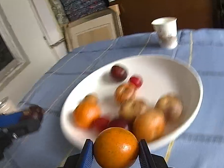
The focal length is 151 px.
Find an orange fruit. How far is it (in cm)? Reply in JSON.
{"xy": [115, 149], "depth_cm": 10.2}
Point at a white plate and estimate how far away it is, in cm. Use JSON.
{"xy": [184, 75], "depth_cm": 26.3}
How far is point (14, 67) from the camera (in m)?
1.178
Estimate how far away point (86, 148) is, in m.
0.105
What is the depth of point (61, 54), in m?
1.542
